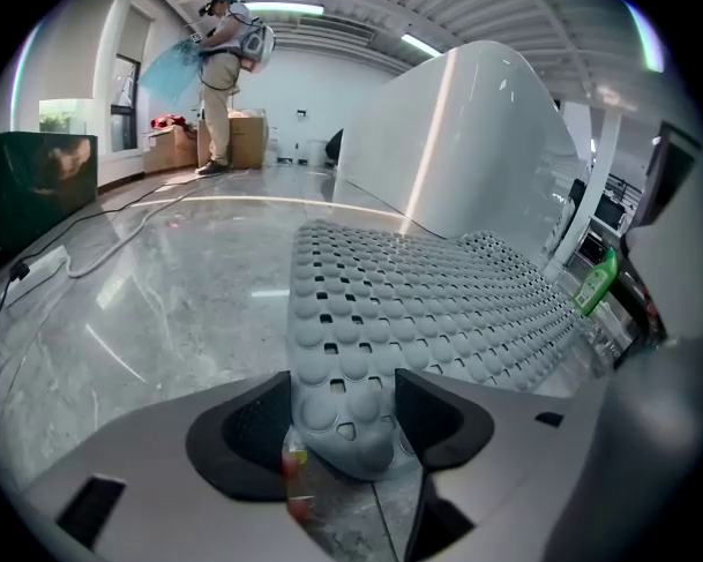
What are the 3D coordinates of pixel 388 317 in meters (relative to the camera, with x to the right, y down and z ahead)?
(0.035, 0.035, 0.160)

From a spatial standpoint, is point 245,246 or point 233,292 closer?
point 233,292

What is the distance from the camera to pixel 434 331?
0.157 m

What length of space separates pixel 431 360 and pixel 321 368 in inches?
3.52

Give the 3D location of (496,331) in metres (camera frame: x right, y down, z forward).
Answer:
(0.179, 0.061, 0.174)

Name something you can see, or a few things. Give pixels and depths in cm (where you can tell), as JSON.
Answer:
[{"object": "person", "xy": [224, 80]}, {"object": "mat", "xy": [438, 300], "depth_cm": 20.0}]

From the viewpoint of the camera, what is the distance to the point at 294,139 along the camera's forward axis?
2923mm

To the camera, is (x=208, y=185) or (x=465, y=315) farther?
(x=208, y=185)

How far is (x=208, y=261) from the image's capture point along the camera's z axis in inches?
6.96

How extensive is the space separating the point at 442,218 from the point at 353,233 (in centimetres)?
28.2

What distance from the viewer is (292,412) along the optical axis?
9.0cm

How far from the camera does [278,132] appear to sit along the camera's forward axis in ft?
8.993

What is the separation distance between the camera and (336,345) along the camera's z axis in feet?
0.424

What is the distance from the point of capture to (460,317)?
181 mm

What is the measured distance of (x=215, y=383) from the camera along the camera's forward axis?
83mm

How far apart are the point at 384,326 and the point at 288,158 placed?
4204 mm

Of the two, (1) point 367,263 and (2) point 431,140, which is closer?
(1) point 367,263

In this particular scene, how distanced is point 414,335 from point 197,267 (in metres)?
0.250
